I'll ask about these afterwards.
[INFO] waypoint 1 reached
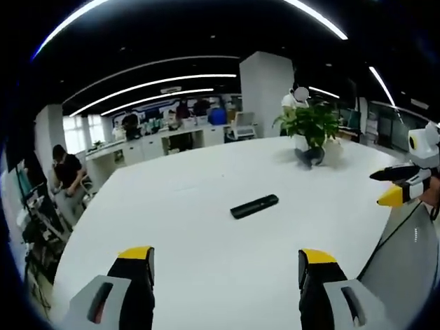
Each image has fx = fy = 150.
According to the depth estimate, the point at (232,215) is 384 millimetres from the camera.
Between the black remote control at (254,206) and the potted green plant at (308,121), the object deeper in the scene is the potted green plant.
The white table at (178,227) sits 358 millimetres from the camera.
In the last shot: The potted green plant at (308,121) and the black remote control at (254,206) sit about 541 millimetres from each other.
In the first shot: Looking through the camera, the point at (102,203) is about 498 millimetres away.
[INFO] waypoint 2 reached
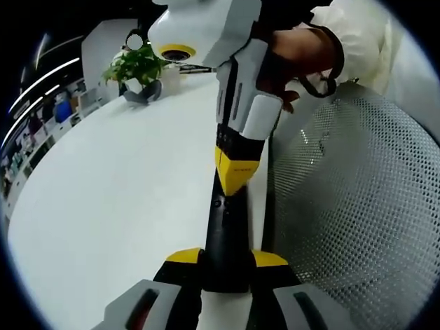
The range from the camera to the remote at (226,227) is 112 millimetres.
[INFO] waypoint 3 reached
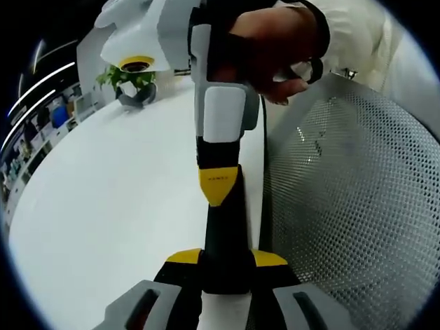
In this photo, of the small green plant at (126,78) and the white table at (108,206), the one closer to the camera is the white table.
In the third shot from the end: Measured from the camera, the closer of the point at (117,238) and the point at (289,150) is the point at (117,238).
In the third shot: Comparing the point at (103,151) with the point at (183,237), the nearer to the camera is the point at (183,237).
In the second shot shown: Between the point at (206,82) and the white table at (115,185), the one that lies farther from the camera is the point at (206,82).
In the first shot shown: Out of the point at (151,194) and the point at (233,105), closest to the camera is the point at (151,194).
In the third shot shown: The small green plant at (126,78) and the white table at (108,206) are 582 millimetres apart.
